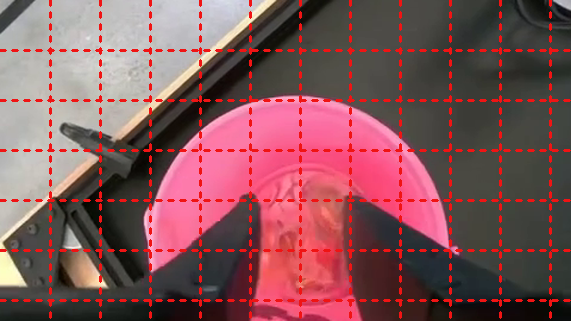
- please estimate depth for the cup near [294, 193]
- 296 mm
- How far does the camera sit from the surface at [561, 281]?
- 274 mm
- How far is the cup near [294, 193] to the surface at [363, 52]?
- 130 mm
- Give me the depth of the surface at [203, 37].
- 1230 mm
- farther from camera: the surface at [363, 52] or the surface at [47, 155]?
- the surface at [47, 155]
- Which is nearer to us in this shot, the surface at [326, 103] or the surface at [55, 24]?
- the surface at [326, 103]
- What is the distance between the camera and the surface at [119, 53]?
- 1273 mm
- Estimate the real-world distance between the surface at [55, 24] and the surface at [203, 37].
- 594 mm
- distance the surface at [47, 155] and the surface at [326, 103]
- 1335 mm
